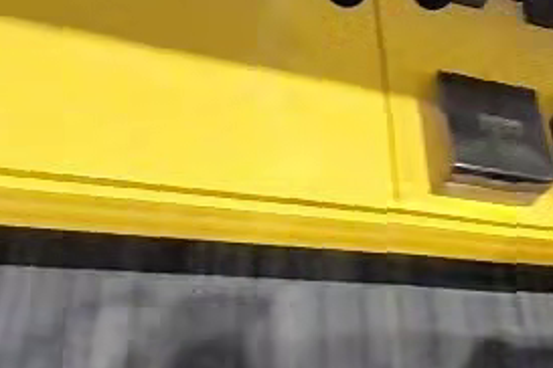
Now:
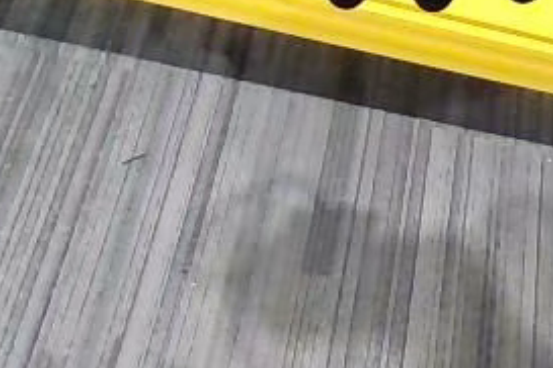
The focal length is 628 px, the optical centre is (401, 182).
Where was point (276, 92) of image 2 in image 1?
out of view
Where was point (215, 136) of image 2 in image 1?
out of view
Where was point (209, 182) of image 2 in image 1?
out of view
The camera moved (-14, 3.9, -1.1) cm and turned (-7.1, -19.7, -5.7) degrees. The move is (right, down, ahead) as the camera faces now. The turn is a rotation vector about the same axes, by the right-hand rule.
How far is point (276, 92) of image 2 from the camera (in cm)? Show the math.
Match in image 1: out of view, so can't triangulate
Depth ≈ 60.6 cm
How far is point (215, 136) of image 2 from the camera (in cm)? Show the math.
Match in image 1: out of view, so can't triangulate
Depth ≈ 58.1 cm
